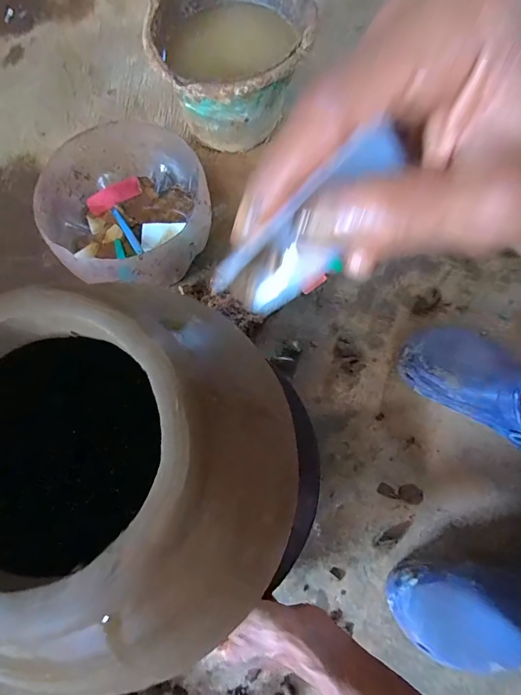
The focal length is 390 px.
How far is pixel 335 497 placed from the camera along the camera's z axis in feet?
1.750

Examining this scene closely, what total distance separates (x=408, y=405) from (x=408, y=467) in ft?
0.280

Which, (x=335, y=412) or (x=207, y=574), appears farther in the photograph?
(x=335, y=412)

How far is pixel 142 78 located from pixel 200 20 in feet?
0.625

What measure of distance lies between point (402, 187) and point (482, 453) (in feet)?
1.725

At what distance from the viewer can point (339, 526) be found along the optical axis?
0.522m

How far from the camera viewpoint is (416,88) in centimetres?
12.6

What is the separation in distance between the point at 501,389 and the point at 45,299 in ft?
1.738

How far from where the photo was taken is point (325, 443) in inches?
21.55

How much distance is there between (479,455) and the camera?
554 mm

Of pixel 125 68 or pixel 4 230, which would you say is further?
pixel 125 68

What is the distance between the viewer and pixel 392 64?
122mm

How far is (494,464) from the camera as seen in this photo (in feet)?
1.803

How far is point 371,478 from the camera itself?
545 millimetres

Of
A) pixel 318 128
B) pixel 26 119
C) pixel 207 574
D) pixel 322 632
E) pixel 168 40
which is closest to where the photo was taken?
pixel 318 128

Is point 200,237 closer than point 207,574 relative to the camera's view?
No

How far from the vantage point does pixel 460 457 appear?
0.554m

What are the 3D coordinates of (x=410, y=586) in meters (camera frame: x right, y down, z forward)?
(0.170, 0.276, 0.462)

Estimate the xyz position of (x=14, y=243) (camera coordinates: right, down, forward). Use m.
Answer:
(-0.424, -0.176, 0.632)

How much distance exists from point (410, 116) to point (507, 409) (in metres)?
0.476

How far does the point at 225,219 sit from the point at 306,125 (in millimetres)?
558

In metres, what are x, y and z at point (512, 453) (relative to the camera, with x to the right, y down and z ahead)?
(0.330, 0.142, 0.550)

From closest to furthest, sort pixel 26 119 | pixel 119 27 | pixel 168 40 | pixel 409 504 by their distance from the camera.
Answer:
pixel 409 504 → pixel 168 40 → pixel 26 119 → pixel 119 27
